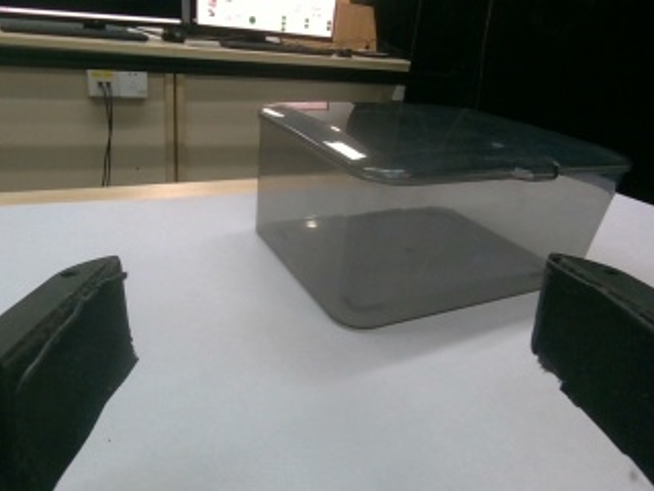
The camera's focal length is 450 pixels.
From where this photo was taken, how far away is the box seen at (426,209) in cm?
24.9 cm.
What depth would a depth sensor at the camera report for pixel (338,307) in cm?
Looks like 27.1 cm.
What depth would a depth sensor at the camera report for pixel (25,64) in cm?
It's 112.4 cm away.
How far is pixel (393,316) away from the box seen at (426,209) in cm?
My estimate is 7.1 cm.
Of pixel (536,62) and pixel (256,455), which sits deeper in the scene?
Pixel (536,62).
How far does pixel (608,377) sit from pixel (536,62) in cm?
I get 157.8 cm.
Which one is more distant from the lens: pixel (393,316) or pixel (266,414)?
Pixel (393,316).
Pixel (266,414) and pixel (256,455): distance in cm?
They're about 2.2 cm apart.
